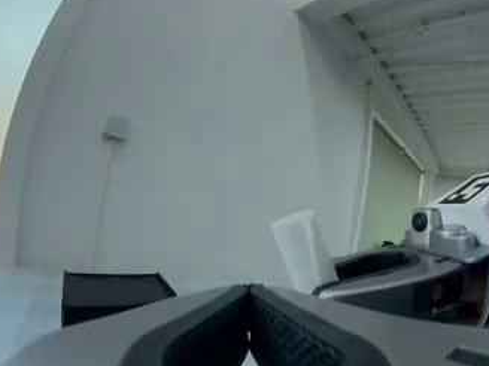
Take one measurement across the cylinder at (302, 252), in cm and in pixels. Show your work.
Physical span ~ 3.0 cm
Endpoints: (282, 260), (325, 245)
Span in the image = sqrt((325 - 282)**2 + (260 - 245)**2) = 46 px
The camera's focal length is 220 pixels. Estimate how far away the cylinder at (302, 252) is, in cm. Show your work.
Depth = focal length * physical span / span in the image = 220 * 3.0 / 46 = 14.3 cm
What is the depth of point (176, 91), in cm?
91.6
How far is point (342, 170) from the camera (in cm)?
175.0
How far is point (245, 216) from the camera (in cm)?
117.2
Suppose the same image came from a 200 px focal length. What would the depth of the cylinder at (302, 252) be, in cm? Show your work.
Depth = focal length * physical span / span in the image = 200 * 3.0 / 46 = 13.0 cm
